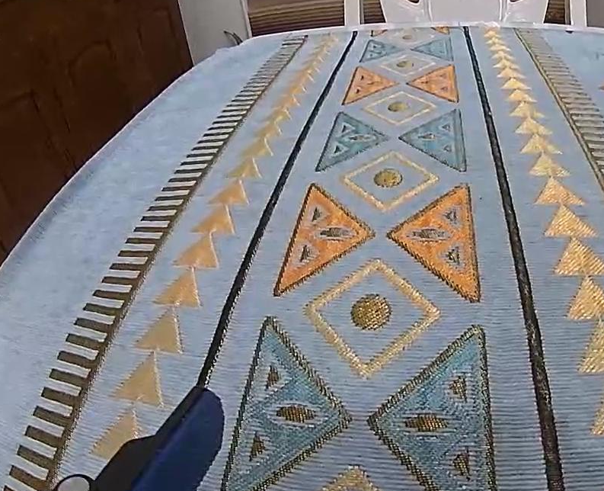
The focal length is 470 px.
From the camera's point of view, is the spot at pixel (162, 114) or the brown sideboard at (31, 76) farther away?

the brown sideboard at (31, 76)

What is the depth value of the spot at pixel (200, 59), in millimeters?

1937 mm

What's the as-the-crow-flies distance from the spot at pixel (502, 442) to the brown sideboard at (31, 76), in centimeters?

132 cm

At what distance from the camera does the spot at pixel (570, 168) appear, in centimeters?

24 cm

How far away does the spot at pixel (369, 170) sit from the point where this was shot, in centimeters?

28 cm

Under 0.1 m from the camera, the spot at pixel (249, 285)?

no

